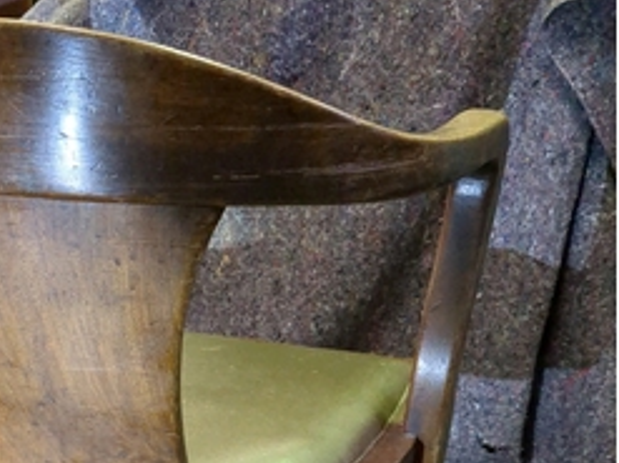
**How far does the chair armrest at x=452, y=281 lie from the point of view of this shot, in m? Roughly is fine. Digits only.**
1.3

**I want to know how far the chair seat cushion at x=279, y=416 is from the camera. (Unit: m) Roughly is fine. Digits only.**
1.3

**Guess how far the green upholstered furniture at x=111, y=379 is from the lens. (Unit: m) Roughly is fine. Digits only.**
1.1

**Between the point at x=602, y=1 and the curved wooden chair back at x=91, y=234, which is further from where the shot was taken?**
point at x=602, y=1

**The point at x=151, y=141 and the point at x=384, y=43: which is further from the camera?**
point at x=384, y=43

**The point at x=570, y=341 is how far from the camera, in m? Roughly is fine. Digits only.**
1.9

**What is the Euclidean distance between the chair armrest at x=452, y=281 and the curved wooden chair back at x=91, y=234, in m? Roughly is fine. Digits only.**
0.4

**Compute the norm of the vector from the point at x=384, y=43 to the chair seat cushion at x=279, y=416. (Unit: m) Roughly is fine. Digits only.**
0.7

